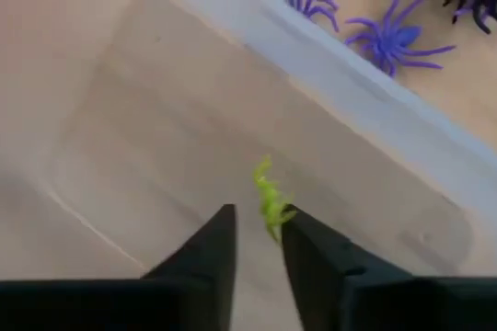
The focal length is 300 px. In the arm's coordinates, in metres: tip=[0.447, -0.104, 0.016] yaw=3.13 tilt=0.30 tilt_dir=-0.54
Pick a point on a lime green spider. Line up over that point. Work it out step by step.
Lime green spider: pixel (270, 204)
Spot straight below the gripper: (267, 206)
Offset right in the image ≈ 0.002 m
Offset up in the image ≈ 0.002 m
Image right, in the arm's axes = (cos(yaw), sin(yaw)) = (cos(3.13), sin(3.13)) = (-1.000, 0.012)
Image up, in the arm's axes = (-sin(yaw), cos(yaw)) = (-0.012, -1.000)
Move = offset right × image right + offset up × image up = 0.002 × (-1.000, 0.012) + 0.002 × (-0.012, -1.000) = (-0.002, -0.002) m
Target = tip + move = (0.447, -0.104) + (-0.002, -0.002) = (0.445, -0.106) m
Distance to move = √((-0.002)² + (-0.002)²) = 0.003 m
Lined up before the move (within 0.02 m)? 0.003 < 0.02, so yes
